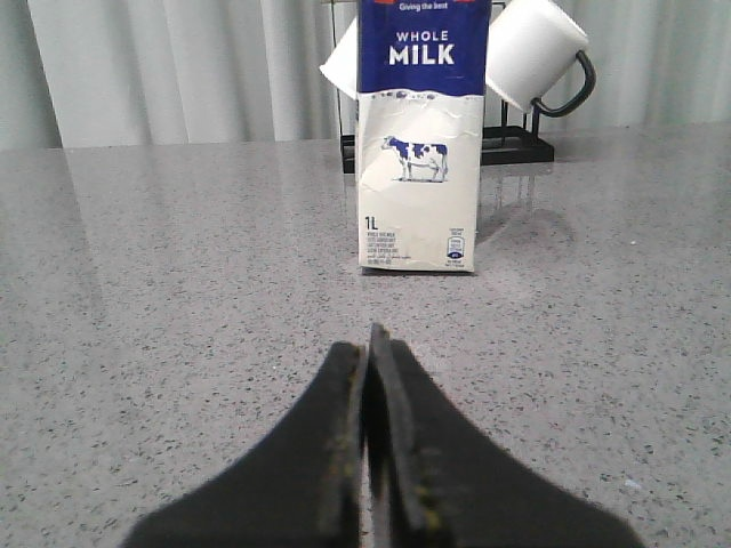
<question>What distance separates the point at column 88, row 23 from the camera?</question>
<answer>Approximately 70.7 cm</answer>
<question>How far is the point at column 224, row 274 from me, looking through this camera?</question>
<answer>Approximately 37.4 cm</answer>
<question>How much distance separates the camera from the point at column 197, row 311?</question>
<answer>Approximately 32.7 cm</answer>
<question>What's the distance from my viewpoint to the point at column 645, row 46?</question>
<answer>Approximately 71.7 cm</answer>
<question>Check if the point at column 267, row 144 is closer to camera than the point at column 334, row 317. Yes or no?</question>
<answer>No</answer>
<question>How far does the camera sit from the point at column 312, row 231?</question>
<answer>Approximately 44.0 cm</answer>
